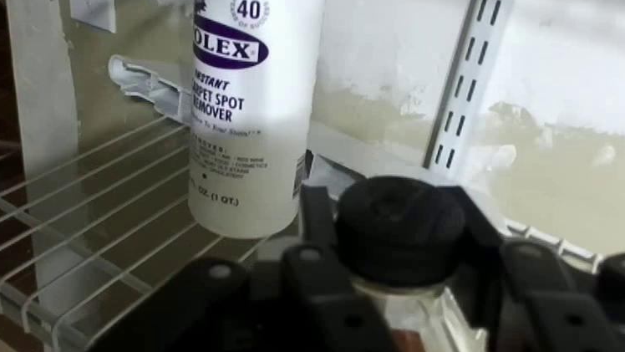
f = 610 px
* **the cap near <401, 237> distance from the white Folex bottle near <259, 70>:** 23.1 cm
* **measured depth of the cap near <401, 237>:** 14.4 cm
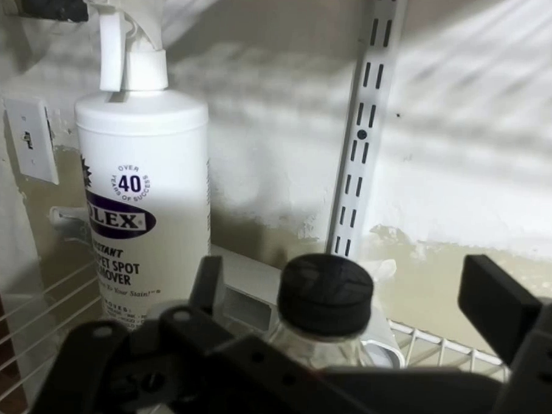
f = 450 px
* **point <65, 42> distance from the white spray bottle near <149, 174>:** 33.4 cm
* **measured depth of the white spray bottle near <149, 174>:** 25.6 cm
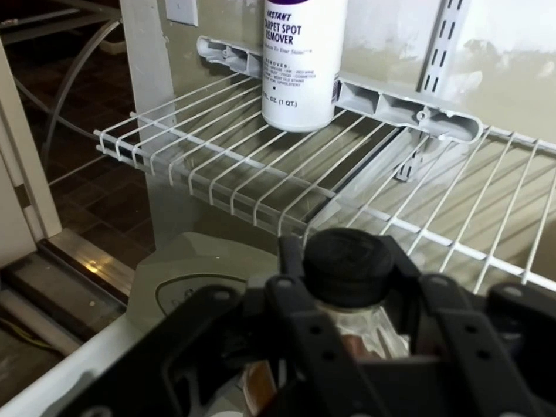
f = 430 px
* **point <458, 287> distance from the black cap near <348, 266>:** 3.3 cm
* **measured depth of point <410, 175>:** 63.0 cm
